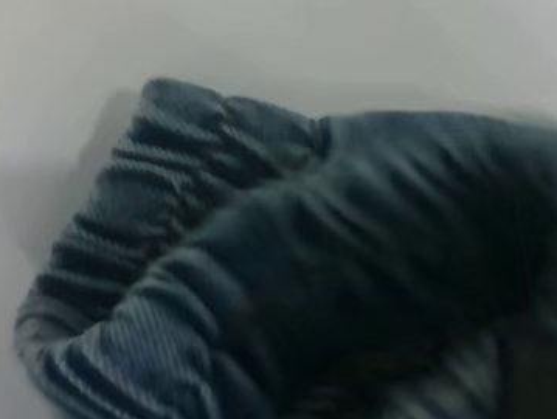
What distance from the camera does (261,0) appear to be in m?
0.25

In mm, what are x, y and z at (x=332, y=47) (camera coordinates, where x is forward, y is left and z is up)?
(254, -15, 44)

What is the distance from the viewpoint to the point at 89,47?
0.747 ft

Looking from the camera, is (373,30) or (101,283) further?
(373,30)

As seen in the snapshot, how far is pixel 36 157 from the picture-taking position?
220 mm

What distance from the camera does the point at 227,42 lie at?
242 millimetres

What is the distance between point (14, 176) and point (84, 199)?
0.053 ft

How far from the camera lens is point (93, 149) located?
22.5cm

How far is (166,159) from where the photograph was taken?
0.19 metres

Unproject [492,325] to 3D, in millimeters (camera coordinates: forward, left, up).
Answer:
(191, -43, -23)

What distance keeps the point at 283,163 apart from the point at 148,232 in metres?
0.03

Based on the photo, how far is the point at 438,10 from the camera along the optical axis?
0.882 ft

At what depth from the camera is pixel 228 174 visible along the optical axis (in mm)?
190

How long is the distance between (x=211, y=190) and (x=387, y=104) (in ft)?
0.28

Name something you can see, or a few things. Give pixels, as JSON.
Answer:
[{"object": "bunched waistband", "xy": [160, 266]}]

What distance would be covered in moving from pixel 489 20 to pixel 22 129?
0.14 metres
